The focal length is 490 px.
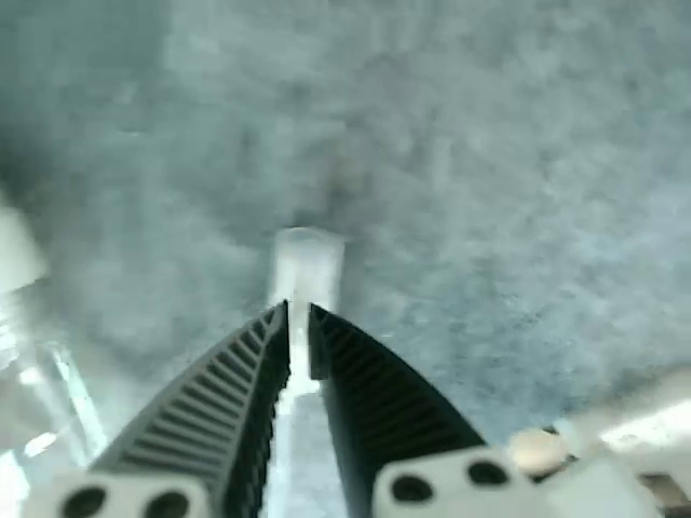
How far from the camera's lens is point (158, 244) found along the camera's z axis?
0.128 m

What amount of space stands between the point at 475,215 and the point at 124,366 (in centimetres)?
11.3

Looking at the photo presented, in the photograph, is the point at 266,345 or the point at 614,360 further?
the point at 614,360

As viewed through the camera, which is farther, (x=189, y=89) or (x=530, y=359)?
(x=530, y=359)

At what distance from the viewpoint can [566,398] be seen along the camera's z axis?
174mm

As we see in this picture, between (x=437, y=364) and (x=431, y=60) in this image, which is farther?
(x=437, y=364)

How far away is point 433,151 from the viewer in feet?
0.399

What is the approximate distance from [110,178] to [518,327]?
124 mm

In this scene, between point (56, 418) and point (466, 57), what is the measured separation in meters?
0.162

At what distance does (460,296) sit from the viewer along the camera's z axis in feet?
0.481

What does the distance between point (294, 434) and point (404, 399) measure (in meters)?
0.089

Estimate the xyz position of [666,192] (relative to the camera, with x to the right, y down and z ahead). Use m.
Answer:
(0.088, -0.019, 0.134)

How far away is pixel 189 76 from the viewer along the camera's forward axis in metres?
0.107

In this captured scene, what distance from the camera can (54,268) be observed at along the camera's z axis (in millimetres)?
129

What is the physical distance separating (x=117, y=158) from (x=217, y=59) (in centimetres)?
3.4

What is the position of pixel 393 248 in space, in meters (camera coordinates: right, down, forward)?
(0.014, -0.004, 0.135)

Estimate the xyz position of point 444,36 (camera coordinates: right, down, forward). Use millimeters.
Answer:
(22, -49, 107)

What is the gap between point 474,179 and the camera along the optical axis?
127 millimetres

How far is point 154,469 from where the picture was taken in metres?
0.079

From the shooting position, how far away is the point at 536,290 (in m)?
0.148

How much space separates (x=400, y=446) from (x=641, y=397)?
0.121 m
